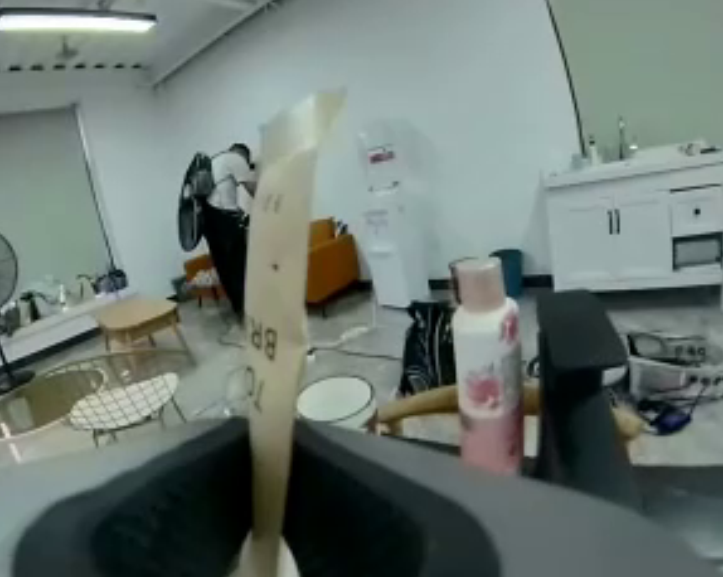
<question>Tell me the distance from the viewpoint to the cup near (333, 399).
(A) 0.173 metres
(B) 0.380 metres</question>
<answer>(B) 0.380 metres</answer>
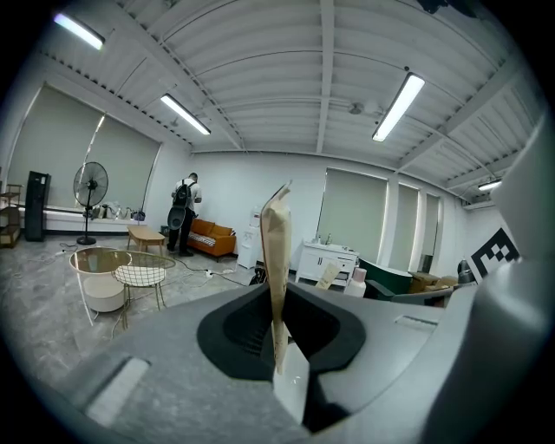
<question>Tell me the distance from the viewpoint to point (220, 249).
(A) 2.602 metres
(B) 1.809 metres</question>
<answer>(A) 2.602 metres</answer>
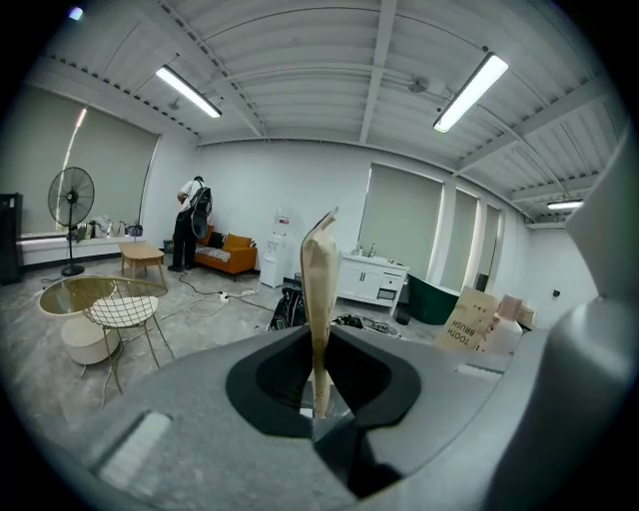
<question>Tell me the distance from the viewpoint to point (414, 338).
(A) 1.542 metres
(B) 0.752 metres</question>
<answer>(A) 1.542 metres</answer>
